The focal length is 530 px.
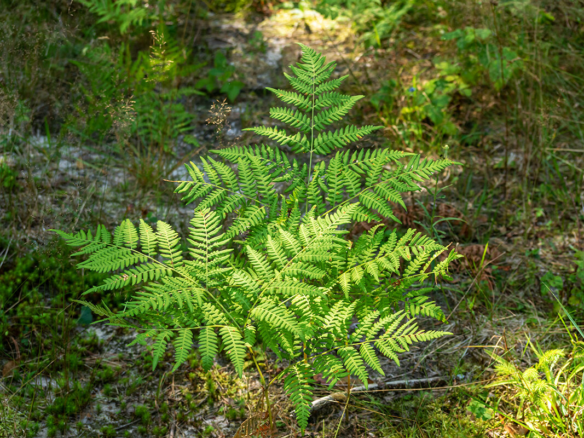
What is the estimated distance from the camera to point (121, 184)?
149 inches

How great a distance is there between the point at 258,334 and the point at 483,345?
1148 mm

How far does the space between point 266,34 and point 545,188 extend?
3217mm

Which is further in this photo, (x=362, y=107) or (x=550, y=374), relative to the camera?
(x=362, y=107)

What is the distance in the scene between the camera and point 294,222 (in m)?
2.24

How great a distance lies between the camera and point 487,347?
2787mm

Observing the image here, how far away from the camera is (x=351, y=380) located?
8.84 feet

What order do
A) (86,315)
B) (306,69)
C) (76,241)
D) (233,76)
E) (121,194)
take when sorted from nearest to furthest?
(76,241) → (306,69) → (86,315) → (121,194) → (233,76)

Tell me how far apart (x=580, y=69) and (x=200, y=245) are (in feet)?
12.4

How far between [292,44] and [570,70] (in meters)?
2.55

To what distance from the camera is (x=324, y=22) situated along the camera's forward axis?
18.4ft

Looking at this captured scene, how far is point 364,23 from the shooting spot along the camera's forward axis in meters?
5.09

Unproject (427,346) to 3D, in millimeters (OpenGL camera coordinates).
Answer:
(733, -690, -2879)

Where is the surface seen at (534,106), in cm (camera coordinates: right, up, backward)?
(185, 86, -406)

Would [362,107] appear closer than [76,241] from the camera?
No

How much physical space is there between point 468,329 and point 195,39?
3785 millimetres

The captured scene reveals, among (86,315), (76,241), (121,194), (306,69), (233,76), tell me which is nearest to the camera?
(76,241)

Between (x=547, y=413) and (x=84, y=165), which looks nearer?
(x=547, y=413)

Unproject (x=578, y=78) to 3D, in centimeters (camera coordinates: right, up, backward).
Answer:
(223, 109, -414)

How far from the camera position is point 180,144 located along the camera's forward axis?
438cm

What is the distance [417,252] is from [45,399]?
186 centimetres

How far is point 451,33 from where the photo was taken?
13.9 feet

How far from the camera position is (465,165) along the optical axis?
157 inches
